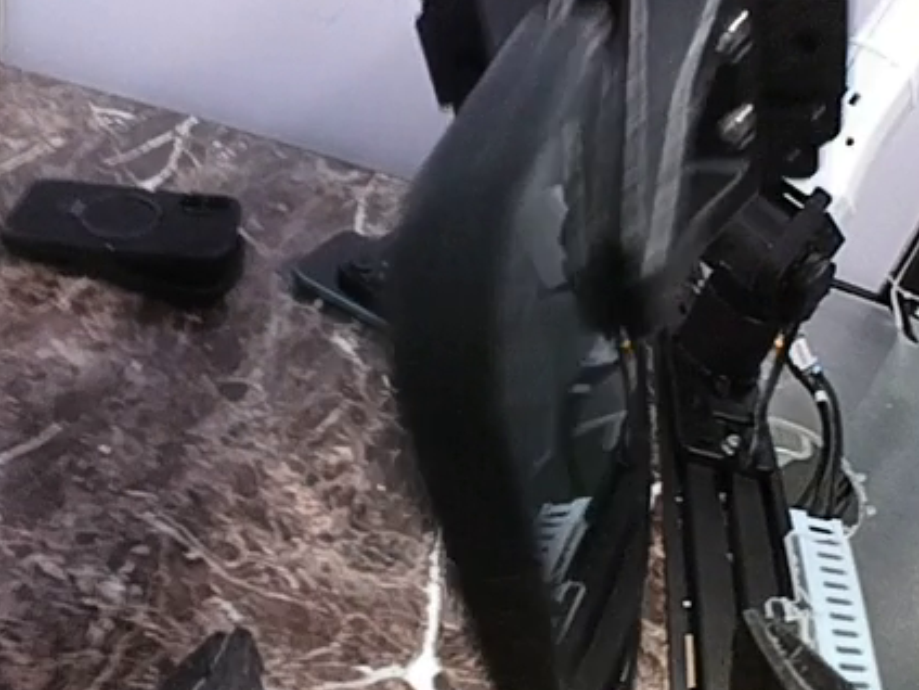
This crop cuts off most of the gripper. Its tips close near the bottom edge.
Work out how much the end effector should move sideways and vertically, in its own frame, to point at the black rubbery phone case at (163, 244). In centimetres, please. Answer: left 19.2, down 6.5
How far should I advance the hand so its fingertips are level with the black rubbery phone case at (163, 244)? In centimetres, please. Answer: 32.3
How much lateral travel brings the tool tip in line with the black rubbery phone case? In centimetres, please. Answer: left 19.2
